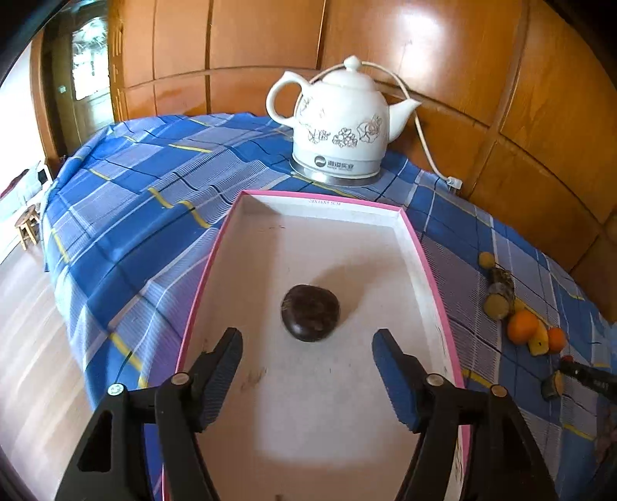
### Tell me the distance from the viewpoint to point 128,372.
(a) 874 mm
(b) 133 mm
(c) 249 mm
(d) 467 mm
b

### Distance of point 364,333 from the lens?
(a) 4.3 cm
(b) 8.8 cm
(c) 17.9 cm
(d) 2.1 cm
c

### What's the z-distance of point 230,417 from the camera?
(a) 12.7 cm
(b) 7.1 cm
a

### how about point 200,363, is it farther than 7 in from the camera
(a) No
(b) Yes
a

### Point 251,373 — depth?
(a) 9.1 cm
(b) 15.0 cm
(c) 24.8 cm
b

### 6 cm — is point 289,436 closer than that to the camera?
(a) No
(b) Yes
a

